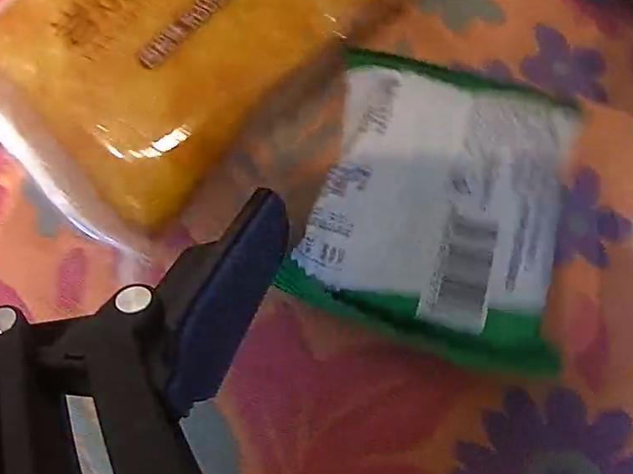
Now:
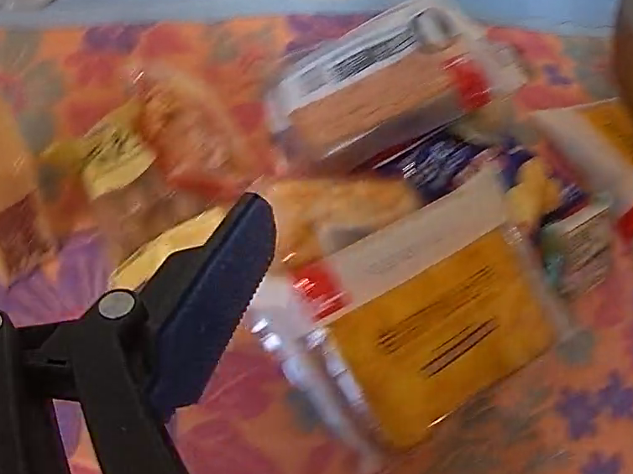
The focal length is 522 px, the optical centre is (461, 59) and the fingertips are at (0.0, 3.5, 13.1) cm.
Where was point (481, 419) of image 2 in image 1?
[314, 141]
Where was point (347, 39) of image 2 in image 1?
out of view
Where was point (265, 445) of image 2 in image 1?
[9, 272]
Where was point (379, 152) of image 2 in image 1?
out of view
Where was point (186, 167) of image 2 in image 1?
out of view
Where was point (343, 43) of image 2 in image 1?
out of view
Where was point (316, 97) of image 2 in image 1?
out of view
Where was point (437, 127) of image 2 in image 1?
out of view
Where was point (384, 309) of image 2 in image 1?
out of view
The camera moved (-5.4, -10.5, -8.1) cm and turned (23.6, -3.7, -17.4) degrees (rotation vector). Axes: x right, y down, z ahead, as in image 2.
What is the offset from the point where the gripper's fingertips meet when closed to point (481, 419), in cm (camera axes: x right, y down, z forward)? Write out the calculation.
Match in image 1: (314, 141)
Lens distortion: large, but it has little effect on this depth
Corrected for the turn = (314, 141) rotated by (-23.6, 3.7, 17.4) degrees = (276, 330)
Parallax in x = 276 - 481 = -205 px
Pixels from centre = 276 - 461 = -185 px
Depth = (focal length * move right - pixels from centre * move ahead) / parallax = (522 * (-5.4) - (-185) * (-8.1)) / (-205) = (-2818.8 - 1498.5) / (-205) = -4317.3 / (-205) = 21.1 cm
Right of the camera: about 1.0 cm
Down from the camera: about 17.7 cm
From the fingertips = (right, down, depth) - fingertips = (1.0, 17.7, 21.1) - (0.0, 3.5, 13.1) = (1.0, 14.2, 8.0) cm
Would the fingertips close on that exact spot? no
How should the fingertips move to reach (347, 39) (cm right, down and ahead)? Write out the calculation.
Match in image 1: out of view, so can't triangulate
Estimated depth: about 30.9 cm
Right of the camera = (x - centre x) * depth / focal length = (347 - 461) * 30.9 / 522 = -6.7 cm
Down from the camera = (y - centre y) * depth / focal length = (39 - 59) * 30.9 / 522 = -1.2 cm
From the fingertips = (right, down, depth) - fingertips = (-6.7, -1.2, 30.9) - (0.0, 3.5, 13.1) = (-6.7, -4.7, 17.8) cm
Would the fingertips close on that exact spot? no
